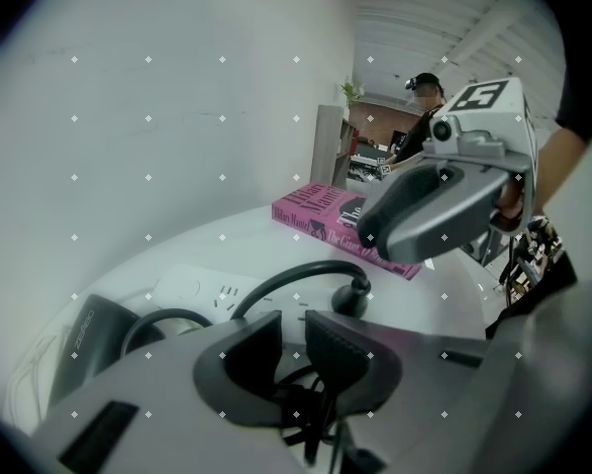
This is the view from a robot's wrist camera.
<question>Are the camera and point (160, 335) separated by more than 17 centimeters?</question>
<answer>No</answer>
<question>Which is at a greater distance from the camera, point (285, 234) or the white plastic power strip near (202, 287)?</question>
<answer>point (285, 234)</answer>
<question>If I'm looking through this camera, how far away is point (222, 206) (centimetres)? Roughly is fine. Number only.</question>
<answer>36</answer>
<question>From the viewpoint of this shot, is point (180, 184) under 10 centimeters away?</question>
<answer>No</answer>
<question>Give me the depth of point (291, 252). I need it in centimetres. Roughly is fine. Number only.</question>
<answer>21</answer>
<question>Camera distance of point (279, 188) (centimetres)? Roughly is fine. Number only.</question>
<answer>61</answer>
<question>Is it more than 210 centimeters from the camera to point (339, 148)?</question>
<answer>No</answer>
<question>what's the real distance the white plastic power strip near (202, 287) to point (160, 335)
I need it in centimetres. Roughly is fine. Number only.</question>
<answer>6</answer>
